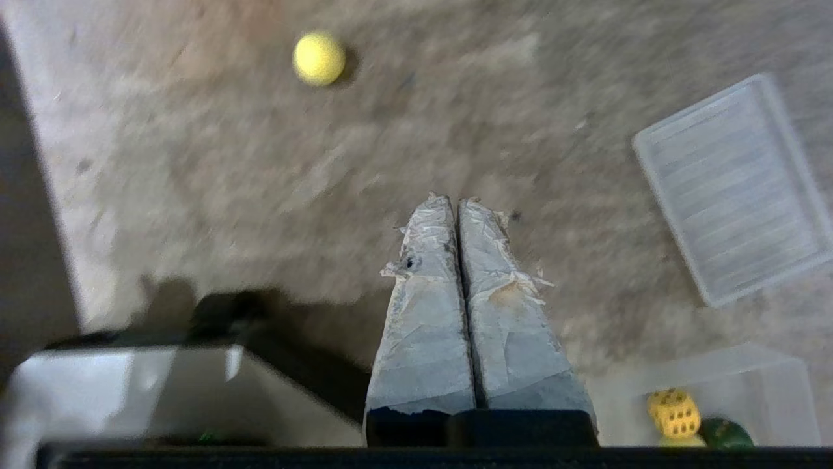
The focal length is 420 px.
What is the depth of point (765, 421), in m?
0.606
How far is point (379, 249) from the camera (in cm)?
63.4
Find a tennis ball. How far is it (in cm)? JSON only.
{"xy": [318, 58], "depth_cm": 55.3}
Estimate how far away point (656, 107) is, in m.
0.566
